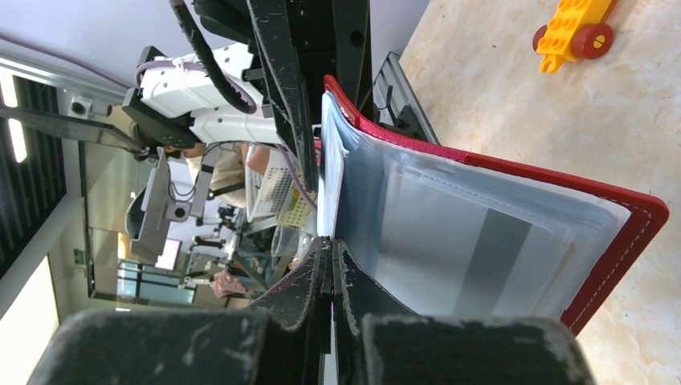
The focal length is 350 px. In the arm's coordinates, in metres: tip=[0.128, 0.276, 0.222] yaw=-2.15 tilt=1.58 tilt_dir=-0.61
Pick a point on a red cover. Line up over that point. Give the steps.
Red cover: pixel (649, 208)
Going straight down, the gripper lands at: (641, 321)
Offset right in the picture ≈ 0.083 m
Offset up in the picture ≈ -0.022 m, ignoring height (the point only appears above the landing spot because of the viewpoint)
Picture right, in the arm's axes = (cos(yaw), sin(yaw)) = (cos(-2.15), sin(-2.15)) = (-0.547, -0.837)
Picture up, in the arm's axes = (-sin(yaw), cos(yaw)) = (0.837, -0.547)
Move = offset right × picture right + offset up × picture up = 0.083 × (-0.547, -0.837) + (-0.022) × (0.837, -0.547) = (-0.064, -0.057) m
Target = tip + move = (0.128, 0.276) + (-0.064, -0.057) = (0.064, 0.219) m
Length of the move = √((-0.064)² + (-0.057)²) = 0.086 m
Lined up before moving (within 0.02 m)? 0.086 ≥ 0.02, so no
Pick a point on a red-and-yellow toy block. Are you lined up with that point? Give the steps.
Red-and-yellow toy block: pixel (575, 38)
Going straight down, the gripper lands at: (641, 321)
Offset right in the picture ≈ 0.084 m, ignoring height (the point only appears left of the landing spot because of the viewpoint)
Offset up in the picture ≈ 0.196 m
Picture right, in the arm's axes = (cos(yaw), sin(yaw)) = (cos(-2.15), sin(-2.15)) = (-0.547, -0.837)
Picture up, in the arm's axes = (-sin(yaw), cos(yaw)) = (0.837, -0.547)
Move = offset right × picture right + offset up × picture up = 0.084 × (-0.547, -0.837) + 0.196 × (0.837, -0.547) = (0.118, -0.178) m
Target = tip + move = (0.128, 0.276) + (0.118, -0.178) = (0.246, 0.098) m
Length of the move = √(0.118² + (-0.178)²) = 0.214 m
Lined up (within 0.02 m)? 0.214 ≥ 0.02, so no
